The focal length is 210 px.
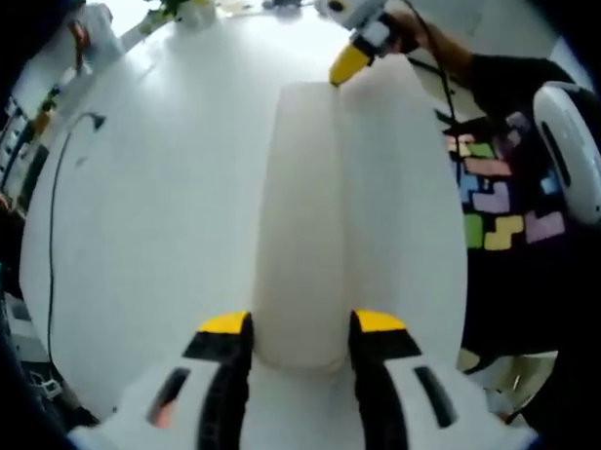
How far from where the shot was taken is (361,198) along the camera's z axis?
0.523 ft

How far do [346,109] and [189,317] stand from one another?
247 millimetres

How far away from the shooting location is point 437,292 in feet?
0.439

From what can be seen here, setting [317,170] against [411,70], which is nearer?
[317,170]

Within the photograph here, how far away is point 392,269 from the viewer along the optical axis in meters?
0.141

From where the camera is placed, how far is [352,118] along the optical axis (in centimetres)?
18.9

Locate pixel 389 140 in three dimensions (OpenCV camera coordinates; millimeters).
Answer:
(90, -85, 179)

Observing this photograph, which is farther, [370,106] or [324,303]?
[370,106]

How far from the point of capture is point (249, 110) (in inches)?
7.64

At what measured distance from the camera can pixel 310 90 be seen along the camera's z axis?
14.5 centimetres

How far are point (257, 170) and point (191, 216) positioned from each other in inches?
2.70

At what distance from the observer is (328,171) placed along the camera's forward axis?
12.2cm

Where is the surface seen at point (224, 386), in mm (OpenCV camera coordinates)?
(-26, 56, 51)

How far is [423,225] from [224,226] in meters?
0.164

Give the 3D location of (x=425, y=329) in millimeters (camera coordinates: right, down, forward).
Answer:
(100, 84, 125)

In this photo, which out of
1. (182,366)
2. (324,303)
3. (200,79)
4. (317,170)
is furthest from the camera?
(200,79)

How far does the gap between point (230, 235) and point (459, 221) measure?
20.5cm

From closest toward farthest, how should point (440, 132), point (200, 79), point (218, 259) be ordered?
point (218, 259) < point (440, 132) < point (200, 79)

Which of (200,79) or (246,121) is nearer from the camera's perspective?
(246,121)

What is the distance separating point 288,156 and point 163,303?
15.2 cm

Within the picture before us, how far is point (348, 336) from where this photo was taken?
96 millimetres

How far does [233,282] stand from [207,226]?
5.1cm

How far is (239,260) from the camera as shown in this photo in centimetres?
14.5
